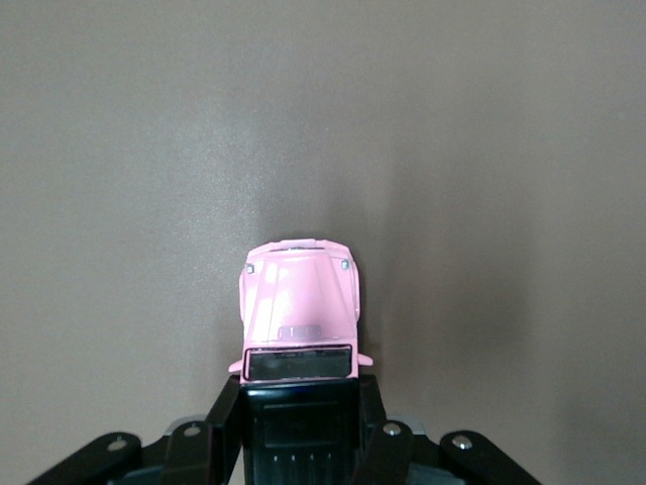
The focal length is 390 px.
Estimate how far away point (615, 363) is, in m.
0.190
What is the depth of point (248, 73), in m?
0.184
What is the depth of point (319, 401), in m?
0.142
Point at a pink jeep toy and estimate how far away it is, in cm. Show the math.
Position in the image: (299, 285)
Edges: (294, 241), (301, 379)
Size in pixels = sqrt((301 - 294)**2 + (379 - 241)**2) = 138 px
Actual size ~ 5.5 cm
Distance from the camera = focal length * actual size / size in pixels = 390 * 5.5 / 138 = 15.5 cm
